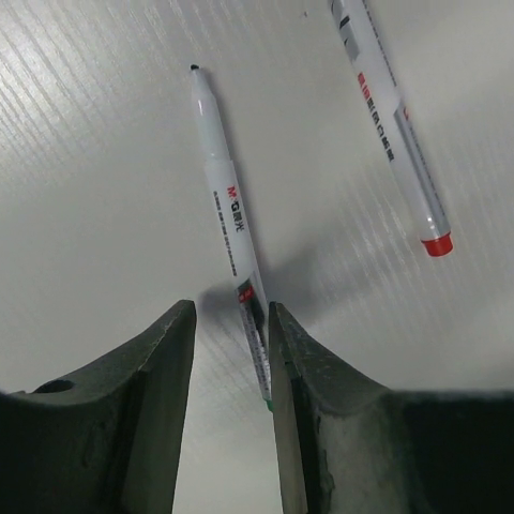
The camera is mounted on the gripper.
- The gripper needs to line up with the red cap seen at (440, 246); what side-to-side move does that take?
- Roughly 6.6 cm to the right.
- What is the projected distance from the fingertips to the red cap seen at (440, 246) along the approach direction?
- Roughly 1.6 cm ahead of the tips.
